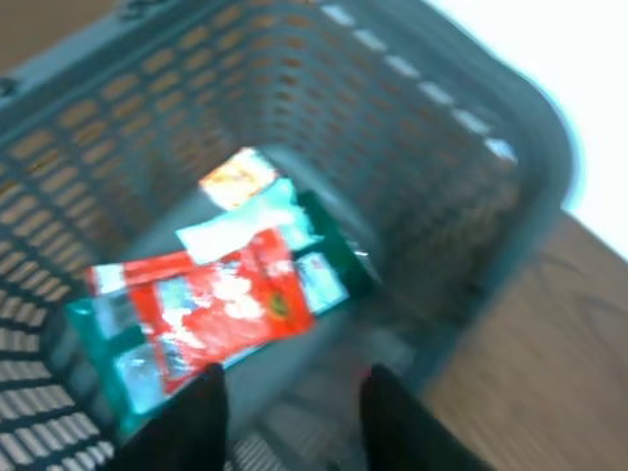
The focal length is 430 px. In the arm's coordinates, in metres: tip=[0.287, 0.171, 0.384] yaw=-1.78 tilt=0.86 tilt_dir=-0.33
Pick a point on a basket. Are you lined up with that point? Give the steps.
Basket: pixel (15, 249)
Going straight down, the gripper lands at: (239, 406)
Offset right in the picture ≈ -0.186 m
Offset up in the picture ≈ 0.111 m
Picture right, in the arm's axes = (cos(yaw), sin(yaw)) = (cos(-1.78), sin(-1.78)) = (-0.208, -0.978)
Picture up, in the arm's axes = (-sin(yaw), cos(yaw)) = (0.978, -0.208)
Move = offset right × picture right + offset up × picture up = -0.186 × (-0.208, -0.978) + 0.111 × (0.978, -0.208) = (0.147, 0.159) m
Goal = tip + move = (0.287, 0.171) + (0.147, 0.159) = (0.434, 0.330) m
Distance to move = √(0.147² + 0.159²) = 0.217 m
Lined up (within 0.02 m)? 0.217 ≥ 0.02, so no
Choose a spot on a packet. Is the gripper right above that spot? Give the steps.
Packet: pixel (224, 304)
Going straight down, the gripper lands at: (239, 406)
Offset right in the picture ≈ -0.021 m
Offset up in the picture ≈ 0.096 m
Picture right, in the arm's axes = (cos(yaw), sin(yaw)) = (cos(-1.78), sin(-1.78)) = (-0.208, -0.978)
Picture up, in the arm's axes = (-sin(yaw), cos(yaw)) = (0.978, -0.208)
Move = offset right × picture right + offset up × picture up = -0.021 × (-0.208, -0.978) + 0.096 × (0.978, -0.208) = (0.098, 0.001) m
Goal = tip + move = (0.287, 0.171) + (0.098, 0.001) = (0.385, 0.172) m
Distance to move = √(0.098² + 0.001²) = 0.098 m
Lined up (within 0.02 m)? 0.098 ≥ 0.02, so no
